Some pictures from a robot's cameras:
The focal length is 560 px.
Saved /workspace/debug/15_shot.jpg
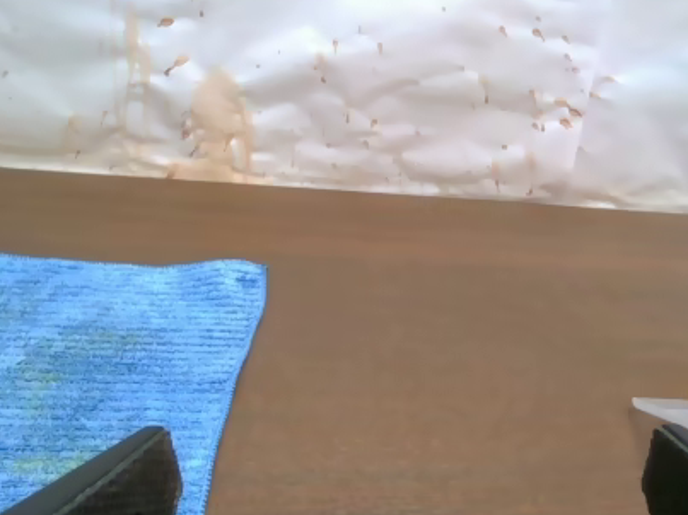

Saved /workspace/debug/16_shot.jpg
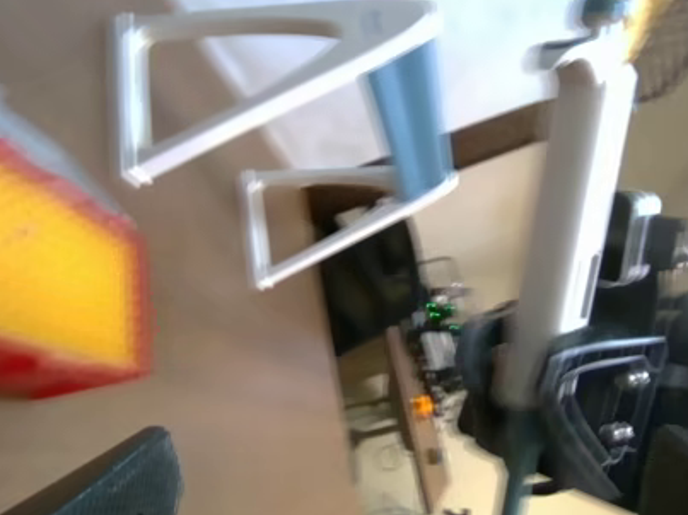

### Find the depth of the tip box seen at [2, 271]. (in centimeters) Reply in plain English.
Somewhere near 23.5 centimeters.

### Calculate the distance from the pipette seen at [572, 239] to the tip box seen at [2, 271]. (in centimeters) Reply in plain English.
About 23.2 centimeters apart.

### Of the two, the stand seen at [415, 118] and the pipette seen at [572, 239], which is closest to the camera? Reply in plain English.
That's the pipette.

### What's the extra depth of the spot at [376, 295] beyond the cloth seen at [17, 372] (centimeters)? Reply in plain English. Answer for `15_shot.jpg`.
The gap is 9.5 centimeters.

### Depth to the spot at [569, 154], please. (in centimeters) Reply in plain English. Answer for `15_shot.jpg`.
Roughly 59.8 centimeters.

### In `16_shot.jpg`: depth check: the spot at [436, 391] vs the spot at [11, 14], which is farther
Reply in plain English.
the spot at [436, 391]

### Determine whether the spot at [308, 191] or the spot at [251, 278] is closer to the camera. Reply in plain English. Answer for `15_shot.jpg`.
Looks like the spot at [251, 278].

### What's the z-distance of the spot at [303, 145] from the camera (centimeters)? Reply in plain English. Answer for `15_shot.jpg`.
Estimated at 60.0 centimeters.

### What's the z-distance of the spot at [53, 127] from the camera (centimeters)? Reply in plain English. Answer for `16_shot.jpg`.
The spot at [53, 127] sits about 39.0 centimeters away.

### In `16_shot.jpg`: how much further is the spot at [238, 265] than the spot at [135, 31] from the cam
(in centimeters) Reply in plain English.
About 16.6 centimeters.

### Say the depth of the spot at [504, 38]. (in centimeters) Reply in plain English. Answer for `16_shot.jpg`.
About 88.4 centimeters from the camera.

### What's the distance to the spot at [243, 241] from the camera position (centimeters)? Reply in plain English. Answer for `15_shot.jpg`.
Maybe 50.5 centimeters.

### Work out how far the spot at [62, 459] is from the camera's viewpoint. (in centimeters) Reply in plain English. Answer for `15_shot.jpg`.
It's 29.5 centimeters away.

